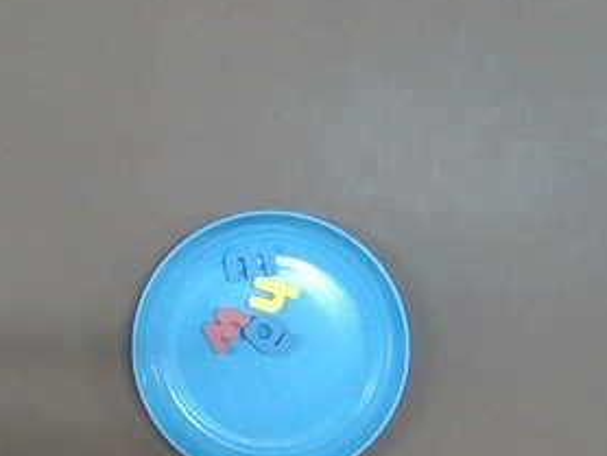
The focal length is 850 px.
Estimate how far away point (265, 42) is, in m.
0.599
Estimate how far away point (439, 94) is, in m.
0.600
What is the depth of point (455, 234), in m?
0.611
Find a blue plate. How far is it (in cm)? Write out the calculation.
Location: (269, 332)
Opposite edges: (134, 348), (409, 348)
Size in pixels = 409 - 134 = 275 px
True size ≈ 19.6 cm
Depth = focal length * true size / size in pixels = 850 * 19.6 / 275 = 60.6 cm
